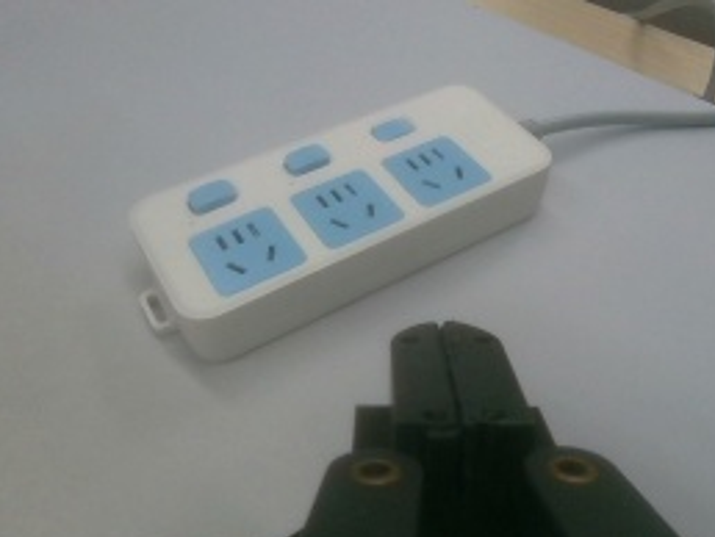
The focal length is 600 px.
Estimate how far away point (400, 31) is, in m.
0.370
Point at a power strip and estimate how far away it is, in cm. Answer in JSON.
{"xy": [278, 236], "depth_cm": 22.5}
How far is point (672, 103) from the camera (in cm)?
33.2
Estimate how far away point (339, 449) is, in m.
0.207
